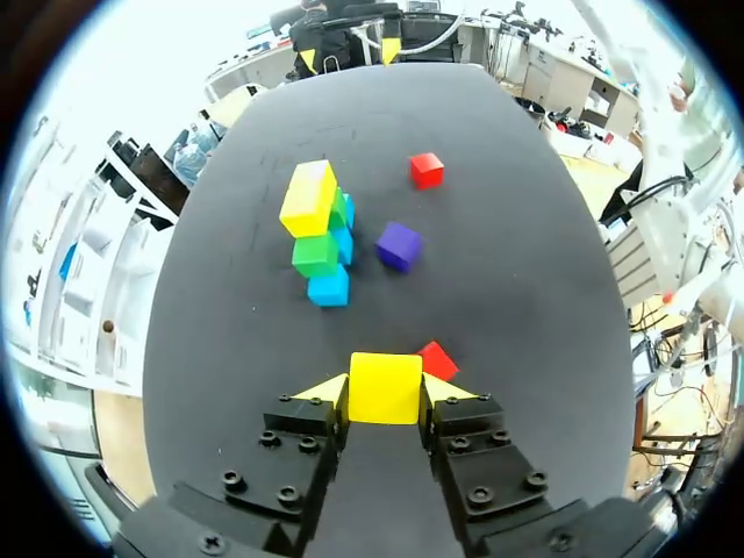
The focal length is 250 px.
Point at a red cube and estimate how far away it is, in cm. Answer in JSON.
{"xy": [427, 169], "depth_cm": 25.2}
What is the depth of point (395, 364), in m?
0.11
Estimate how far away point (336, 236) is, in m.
0.23
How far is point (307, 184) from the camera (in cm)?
18.1
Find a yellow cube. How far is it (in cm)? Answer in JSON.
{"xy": [384, 380], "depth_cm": 10.5}
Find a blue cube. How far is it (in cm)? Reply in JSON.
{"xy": [327, 291], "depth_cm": 20.9}
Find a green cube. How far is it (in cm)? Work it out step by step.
Position in the image: (316, 252)
Edge pixels: (313, 237), (316, 276)
Span in the image = sqrt((316 - 313)^2 + (276 - 237)^2) = 39 px
Actual span: about 3.2 cm
Distance = focal length * actual span / span in the image = 250 * 3.2 / 39 = 20.5 cm
